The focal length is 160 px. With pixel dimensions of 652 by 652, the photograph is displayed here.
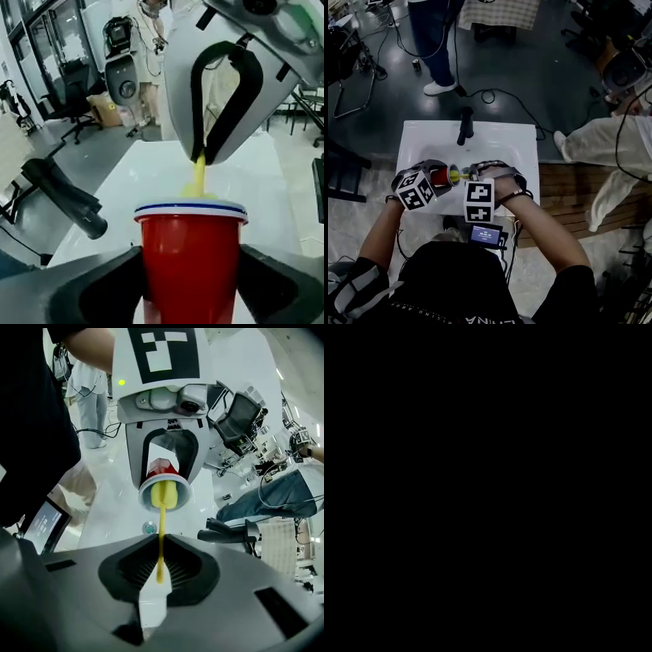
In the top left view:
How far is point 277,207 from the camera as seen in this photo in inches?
9.41

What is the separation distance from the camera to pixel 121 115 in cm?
203.7

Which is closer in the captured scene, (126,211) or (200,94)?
(200,94)

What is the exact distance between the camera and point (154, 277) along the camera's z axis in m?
0.07

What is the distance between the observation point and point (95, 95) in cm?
206.0

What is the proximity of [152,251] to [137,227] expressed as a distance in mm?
253

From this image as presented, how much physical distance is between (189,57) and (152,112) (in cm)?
182.7

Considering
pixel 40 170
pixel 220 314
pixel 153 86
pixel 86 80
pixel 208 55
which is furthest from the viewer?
pixel 86 80

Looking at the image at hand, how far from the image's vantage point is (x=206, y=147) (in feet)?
0.45

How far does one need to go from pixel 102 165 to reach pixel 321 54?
1612 millimetres

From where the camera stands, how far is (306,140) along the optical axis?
140.1 cm

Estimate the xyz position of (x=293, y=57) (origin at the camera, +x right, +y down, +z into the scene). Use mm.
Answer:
(90, -78, 81)

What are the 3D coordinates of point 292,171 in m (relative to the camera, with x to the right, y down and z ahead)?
(1.168, 0.081, 1.162)

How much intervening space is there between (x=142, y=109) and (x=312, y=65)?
74.36 inches

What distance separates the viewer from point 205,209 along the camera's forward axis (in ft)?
0.23

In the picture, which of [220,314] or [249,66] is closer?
[220,314]

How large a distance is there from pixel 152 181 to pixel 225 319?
1.112 ft

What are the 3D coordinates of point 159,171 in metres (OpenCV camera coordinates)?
(-0.007, 0.026, 0.414)

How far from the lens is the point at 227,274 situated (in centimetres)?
6.7

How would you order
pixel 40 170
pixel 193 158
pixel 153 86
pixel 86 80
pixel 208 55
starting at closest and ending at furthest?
pixel 208 55, pixel 193 158, pixel 40 170, pixel 153 86, pixel 86 80

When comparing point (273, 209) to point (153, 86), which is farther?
point (153, 86)

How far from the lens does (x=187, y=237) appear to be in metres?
0.07

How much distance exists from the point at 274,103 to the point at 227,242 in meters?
0.11
